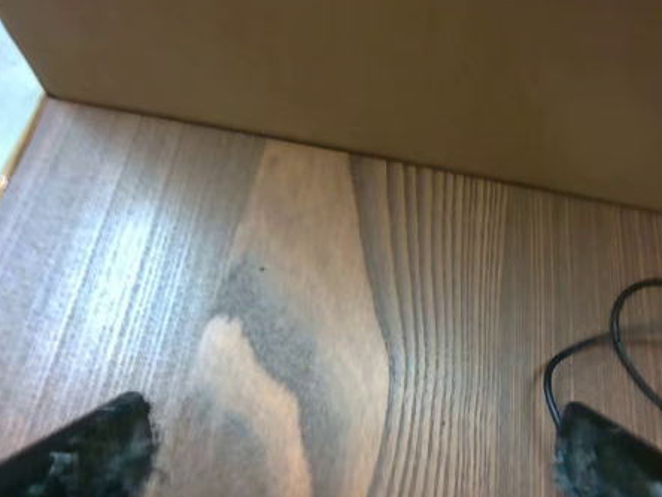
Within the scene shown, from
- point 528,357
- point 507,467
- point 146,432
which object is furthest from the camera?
point 528,357

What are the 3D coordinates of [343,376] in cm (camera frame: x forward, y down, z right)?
(24.4, 6.5, 0.7)

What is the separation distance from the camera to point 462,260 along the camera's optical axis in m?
0.268

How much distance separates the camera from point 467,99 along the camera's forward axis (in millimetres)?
238

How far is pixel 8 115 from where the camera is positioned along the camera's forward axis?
1322mm

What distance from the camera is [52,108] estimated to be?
31.4 centimetres

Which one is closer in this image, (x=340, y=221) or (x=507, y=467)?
(x=507, y=467)

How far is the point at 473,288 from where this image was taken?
10.28 inches

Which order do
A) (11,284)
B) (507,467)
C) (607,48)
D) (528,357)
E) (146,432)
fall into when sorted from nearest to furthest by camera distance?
(146,432), (607,48), (507,467), (528,357), (11,284)

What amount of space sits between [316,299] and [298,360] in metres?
0.034

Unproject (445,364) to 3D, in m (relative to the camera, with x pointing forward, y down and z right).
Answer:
(0.245, 0.060, 0.059)

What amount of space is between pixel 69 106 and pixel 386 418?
0.270 meters

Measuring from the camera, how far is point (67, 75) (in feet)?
0.944

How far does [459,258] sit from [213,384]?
0.481 ft

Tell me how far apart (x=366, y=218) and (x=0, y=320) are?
0.659ft

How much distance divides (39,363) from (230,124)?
0.541ft

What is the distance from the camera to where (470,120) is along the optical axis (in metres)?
0.249

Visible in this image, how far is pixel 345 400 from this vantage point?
0.785ft

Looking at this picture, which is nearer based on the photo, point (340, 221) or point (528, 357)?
point (528, 357)

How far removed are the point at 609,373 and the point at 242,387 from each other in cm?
18.9

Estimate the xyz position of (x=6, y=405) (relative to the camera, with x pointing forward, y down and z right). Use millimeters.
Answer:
(243, 77, -158)

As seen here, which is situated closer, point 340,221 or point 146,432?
point 146,432

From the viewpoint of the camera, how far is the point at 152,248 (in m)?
0.274
